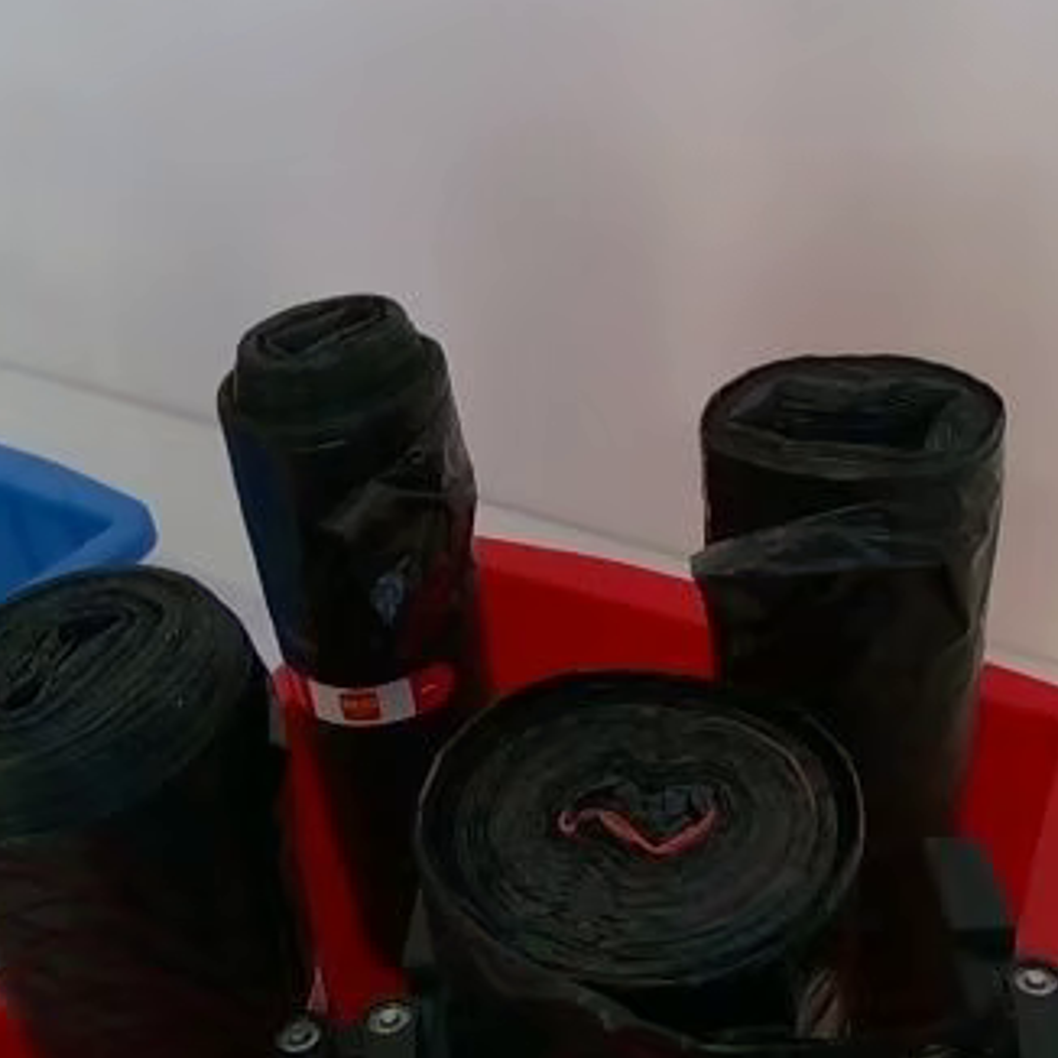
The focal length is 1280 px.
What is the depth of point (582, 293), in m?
0.40
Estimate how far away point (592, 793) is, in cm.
14.0
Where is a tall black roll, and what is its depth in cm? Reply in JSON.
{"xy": [339, 417], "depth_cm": 22.1}
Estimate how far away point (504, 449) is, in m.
0.45
